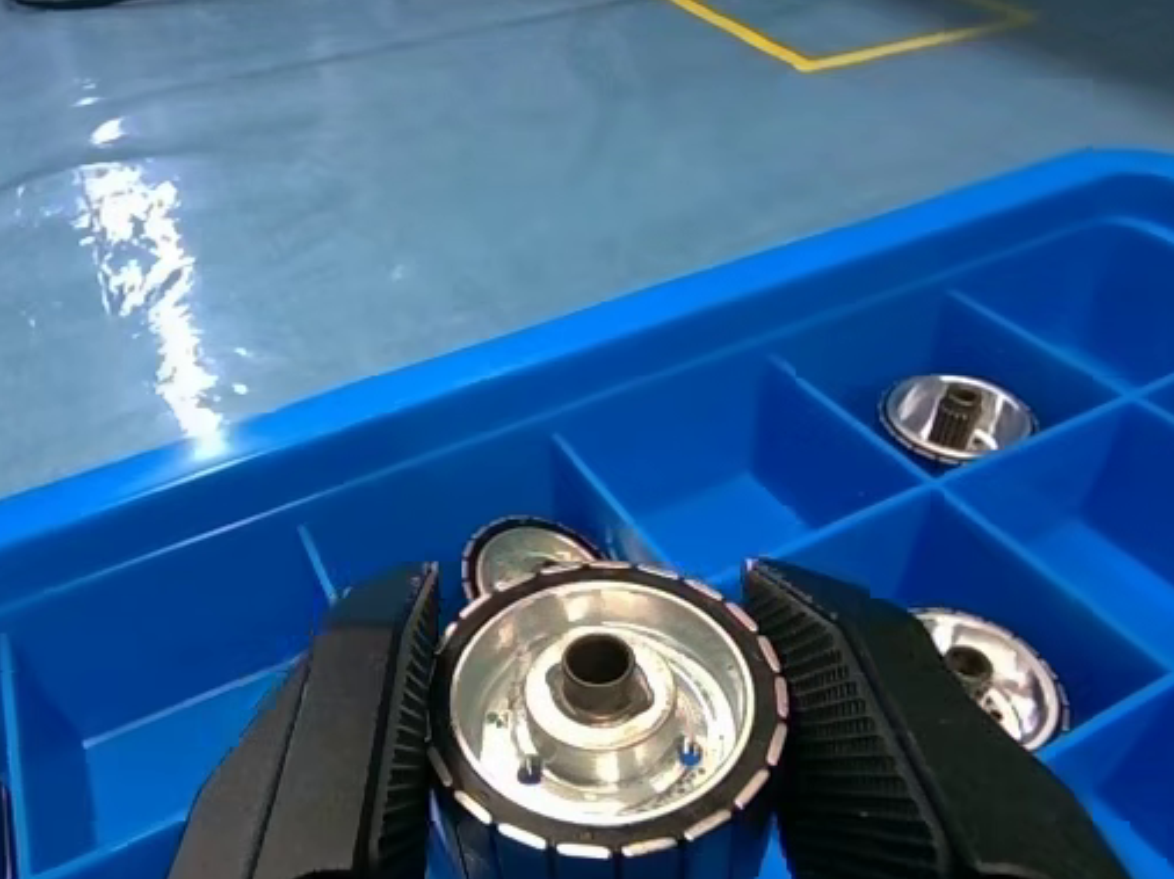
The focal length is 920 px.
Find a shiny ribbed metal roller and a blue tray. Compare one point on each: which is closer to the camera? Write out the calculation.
Shiny ribbed metal roller: at (609, 701), depth ≈ 8.0 cm
Blue tray: at (73, 638), depth ≈ 16.2 cm
Comparison: 8.0 < 16.2
Answer: shiny ribbed metal roller
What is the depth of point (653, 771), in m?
0.08
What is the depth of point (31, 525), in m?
0.15
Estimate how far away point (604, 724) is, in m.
0.08
